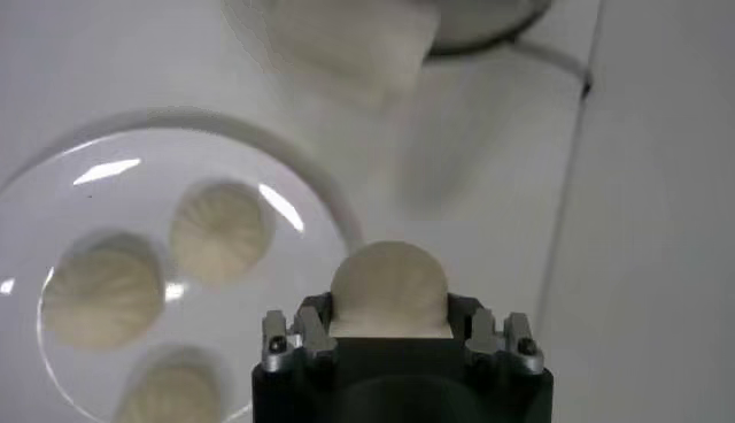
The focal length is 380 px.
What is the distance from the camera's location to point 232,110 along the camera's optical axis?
388 millimetres

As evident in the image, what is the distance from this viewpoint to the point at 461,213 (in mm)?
470

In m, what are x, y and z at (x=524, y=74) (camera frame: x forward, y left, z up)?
(0.500, -0.204, 0.185)

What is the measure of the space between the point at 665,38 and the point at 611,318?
33.4cm

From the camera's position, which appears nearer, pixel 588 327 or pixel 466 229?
pixel 588 327

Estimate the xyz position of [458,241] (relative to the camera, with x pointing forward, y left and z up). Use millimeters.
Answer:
(469, -109, -36)

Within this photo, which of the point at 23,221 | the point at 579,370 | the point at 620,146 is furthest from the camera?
the point at 620,146

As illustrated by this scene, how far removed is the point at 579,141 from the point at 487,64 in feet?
0.51

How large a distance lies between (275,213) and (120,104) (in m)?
0.18

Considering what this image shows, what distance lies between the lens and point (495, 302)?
485mm

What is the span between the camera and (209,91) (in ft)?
1.25

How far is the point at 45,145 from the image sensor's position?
0.34 meters

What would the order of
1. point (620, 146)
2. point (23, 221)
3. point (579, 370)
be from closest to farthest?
point (23, 221) < point (579, 370) < point (620, 146)

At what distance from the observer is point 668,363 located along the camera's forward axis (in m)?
0.39

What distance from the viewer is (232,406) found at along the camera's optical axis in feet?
1.27

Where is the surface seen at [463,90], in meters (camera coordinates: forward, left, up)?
(0.471, -0.115, 0.154)

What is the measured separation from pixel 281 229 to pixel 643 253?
38.5 centimetres

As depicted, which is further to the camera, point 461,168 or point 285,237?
point 461,168

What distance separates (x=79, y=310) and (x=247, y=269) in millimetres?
151

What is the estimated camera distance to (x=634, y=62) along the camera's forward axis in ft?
1.51

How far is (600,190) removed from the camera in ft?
1.42

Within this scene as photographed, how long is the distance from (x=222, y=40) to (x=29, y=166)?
0.21m

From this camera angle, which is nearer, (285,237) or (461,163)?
(285,237)
